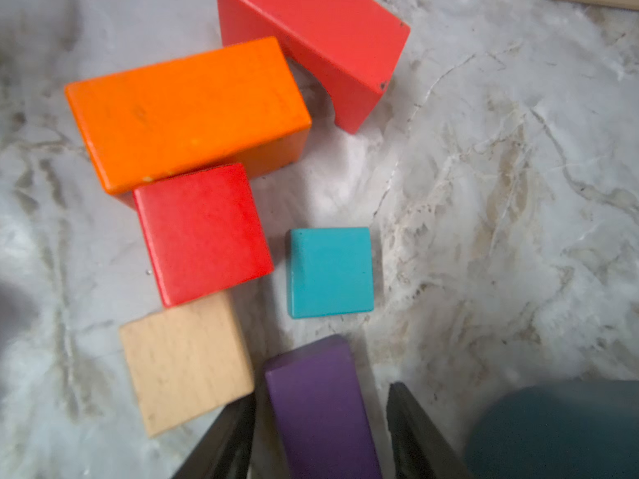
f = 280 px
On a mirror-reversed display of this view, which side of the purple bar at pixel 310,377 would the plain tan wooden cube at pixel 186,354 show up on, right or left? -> right
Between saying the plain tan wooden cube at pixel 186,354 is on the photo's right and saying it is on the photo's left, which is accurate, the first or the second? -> the second
